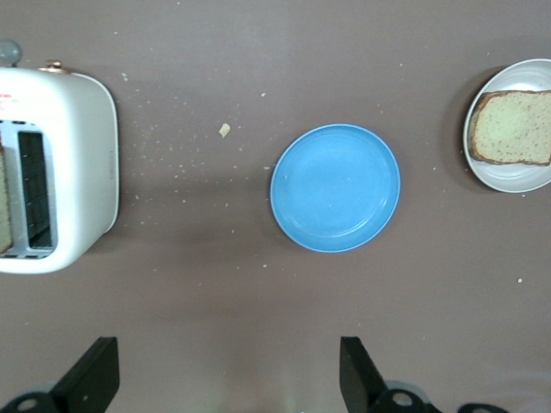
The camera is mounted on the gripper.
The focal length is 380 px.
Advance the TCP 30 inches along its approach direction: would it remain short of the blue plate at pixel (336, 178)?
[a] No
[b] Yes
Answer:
a
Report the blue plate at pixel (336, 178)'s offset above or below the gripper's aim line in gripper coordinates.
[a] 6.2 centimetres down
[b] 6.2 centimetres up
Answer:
b
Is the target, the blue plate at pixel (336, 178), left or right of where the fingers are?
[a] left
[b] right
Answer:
b
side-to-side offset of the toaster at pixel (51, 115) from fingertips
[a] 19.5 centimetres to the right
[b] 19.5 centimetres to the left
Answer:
b
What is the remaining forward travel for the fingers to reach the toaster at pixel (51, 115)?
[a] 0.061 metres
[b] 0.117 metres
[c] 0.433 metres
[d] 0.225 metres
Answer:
d
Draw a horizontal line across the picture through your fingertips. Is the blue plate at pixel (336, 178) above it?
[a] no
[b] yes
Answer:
b
